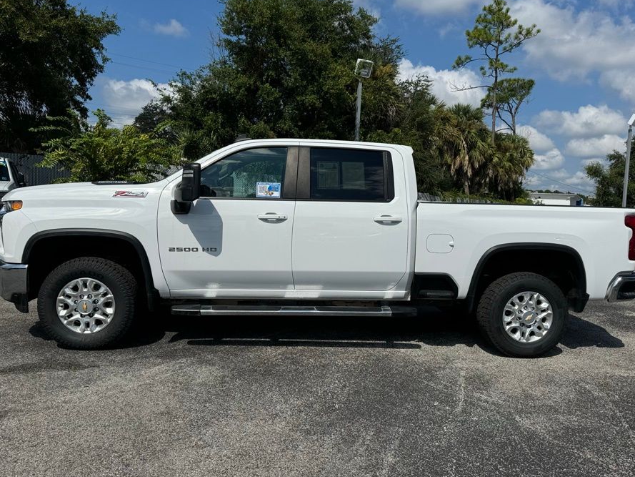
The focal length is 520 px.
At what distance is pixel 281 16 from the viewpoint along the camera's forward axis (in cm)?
1927

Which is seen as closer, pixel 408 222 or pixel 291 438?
pixel 291 438

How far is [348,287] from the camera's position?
475cm

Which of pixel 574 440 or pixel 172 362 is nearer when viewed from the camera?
pixel 574 440

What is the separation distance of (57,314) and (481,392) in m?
3.64

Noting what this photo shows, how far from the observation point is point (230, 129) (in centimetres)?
1974

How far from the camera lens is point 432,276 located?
4724mm

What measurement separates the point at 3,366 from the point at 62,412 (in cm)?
122

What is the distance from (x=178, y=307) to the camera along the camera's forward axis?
4592 mm

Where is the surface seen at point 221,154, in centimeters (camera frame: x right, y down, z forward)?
(-88, -77, 469)

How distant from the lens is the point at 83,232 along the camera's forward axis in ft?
14.7

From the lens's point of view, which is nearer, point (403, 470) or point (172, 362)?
point (403, 470)

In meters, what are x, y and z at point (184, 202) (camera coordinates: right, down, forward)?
(-1.16, -0.31, 4.50)

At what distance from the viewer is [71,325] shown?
181 inches

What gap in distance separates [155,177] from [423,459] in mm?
9476

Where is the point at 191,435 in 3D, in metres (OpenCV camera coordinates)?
(-0.78, 1.21, 3.21)

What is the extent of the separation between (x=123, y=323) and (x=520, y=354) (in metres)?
3.60

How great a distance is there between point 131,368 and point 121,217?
1.29 meters

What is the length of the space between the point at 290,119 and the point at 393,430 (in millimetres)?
17228

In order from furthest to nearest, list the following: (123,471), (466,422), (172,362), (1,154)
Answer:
(1,154) > (172,362) > (466,422) > (123,471)

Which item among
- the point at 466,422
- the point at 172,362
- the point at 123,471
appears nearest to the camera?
the point at 123,471

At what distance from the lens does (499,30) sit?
109 feet

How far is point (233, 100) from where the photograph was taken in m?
19.3
